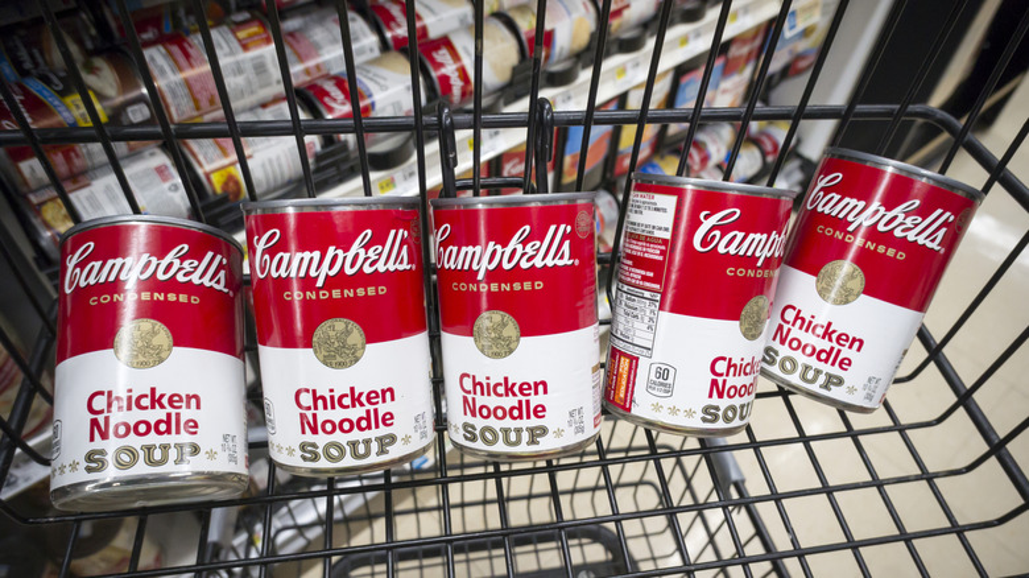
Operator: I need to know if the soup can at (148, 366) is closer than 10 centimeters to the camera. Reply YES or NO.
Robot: NO
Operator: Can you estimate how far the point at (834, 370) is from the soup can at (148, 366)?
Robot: 264 millimeters
